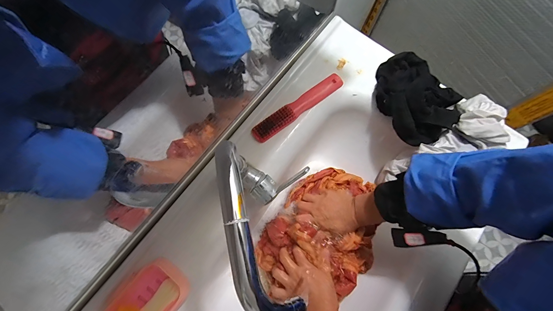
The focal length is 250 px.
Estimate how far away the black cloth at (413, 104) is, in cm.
49.8
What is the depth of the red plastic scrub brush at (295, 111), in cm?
50.4
